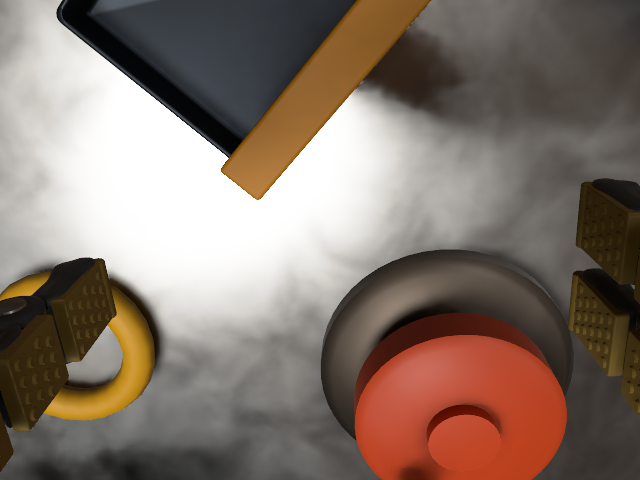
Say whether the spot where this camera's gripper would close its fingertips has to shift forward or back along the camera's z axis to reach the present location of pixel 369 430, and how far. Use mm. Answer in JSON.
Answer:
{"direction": "forward", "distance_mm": 143}

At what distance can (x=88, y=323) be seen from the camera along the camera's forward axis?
15.7cm

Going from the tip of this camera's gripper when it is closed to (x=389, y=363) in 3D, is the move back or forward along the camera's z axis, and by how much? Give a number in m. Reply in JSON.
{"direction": "forward", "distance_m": 0.130}

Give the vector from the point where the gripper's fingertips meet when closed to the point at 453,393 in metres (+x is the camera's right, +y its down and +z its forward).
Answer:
(0.062, 0.068, 0.130)

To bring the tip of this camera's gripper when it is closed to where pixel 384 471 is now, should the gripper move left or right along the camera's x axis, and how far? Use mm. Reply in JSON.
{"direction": "right", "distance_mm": 30}

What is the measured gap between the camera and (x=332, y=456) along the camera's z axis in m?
0.400

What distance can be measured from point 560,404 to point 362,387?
101 millimetres

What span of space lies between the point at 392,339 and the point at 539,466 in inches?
4.09

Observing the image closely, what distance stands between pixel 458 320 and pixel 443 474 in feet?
0.281

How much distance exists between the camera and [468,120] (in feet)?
1.022

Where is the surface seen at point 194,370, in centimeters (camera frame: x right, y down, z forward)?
(-8.0, 8.3, 37.8)

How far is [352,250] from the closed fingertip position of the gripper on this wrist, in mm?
174

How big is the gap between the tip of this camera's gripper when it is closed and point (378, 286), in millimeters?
169

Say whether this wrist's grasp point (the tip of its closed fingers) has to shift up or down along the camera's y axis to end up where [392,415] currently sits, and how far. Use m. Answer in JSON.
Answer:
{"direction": "down", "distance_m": 0.081}

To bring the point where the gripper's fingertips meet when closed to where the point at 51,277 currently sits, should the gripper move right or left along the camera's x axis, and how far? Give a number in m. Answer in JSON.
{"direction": "left", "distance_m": 0.077}

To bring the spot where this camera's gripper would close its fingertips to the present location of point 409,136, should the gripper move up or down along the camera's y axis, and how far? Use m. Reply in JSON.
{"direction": "up", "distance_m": 0.064}

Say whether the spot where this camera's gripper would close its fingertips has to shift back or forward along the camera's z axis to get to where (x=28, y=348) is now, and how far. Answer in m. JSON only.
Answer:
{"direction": "back", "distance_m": 0.040}

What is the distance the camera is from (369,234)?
338mm

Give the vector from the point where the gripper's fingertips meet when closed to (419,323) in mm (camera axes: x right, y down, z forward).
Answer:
(47, 35, 142)

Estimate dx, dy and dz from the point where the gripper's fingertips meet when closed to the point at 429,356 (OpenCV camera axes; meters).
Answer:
(0.049, 0.048, 0.124)
